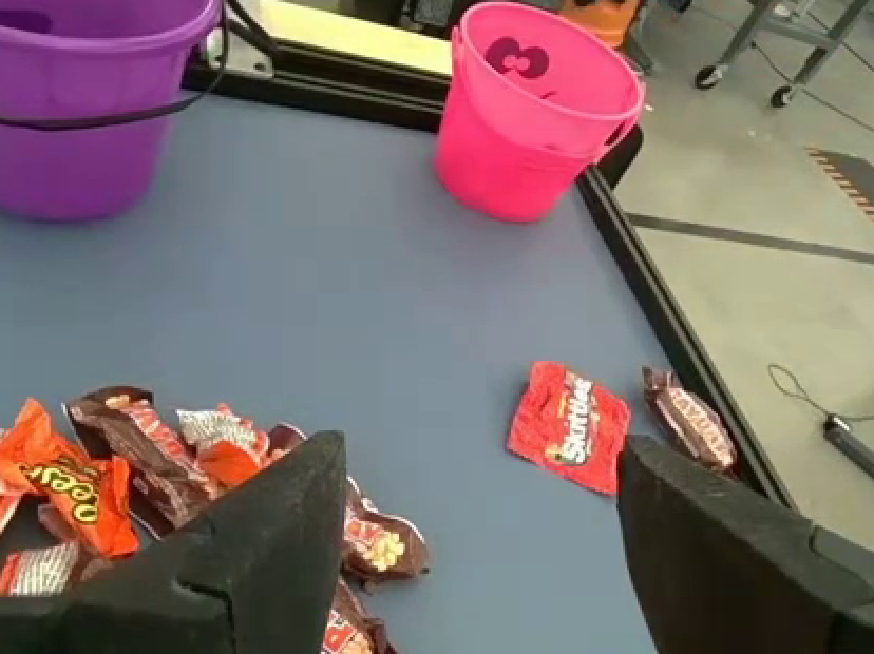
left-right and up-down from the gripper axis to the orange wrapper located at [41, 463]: 0.164 metres left; 0.086 metres down
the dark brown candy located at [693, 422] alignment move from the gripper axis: 0.164 metres right; 0.150 metres down
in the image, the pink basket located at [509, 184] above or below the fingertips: above
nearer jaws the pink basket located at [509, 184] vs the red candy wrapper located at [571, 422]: the red candy wrapper
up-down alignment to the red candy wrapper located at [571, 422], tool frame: 0.139 metres down
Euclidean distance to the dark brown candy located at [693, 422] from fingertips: 0.373 metres
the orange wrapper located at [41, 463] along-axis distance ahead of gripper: 0.141 metres
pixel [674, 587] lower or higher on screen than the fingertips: lower
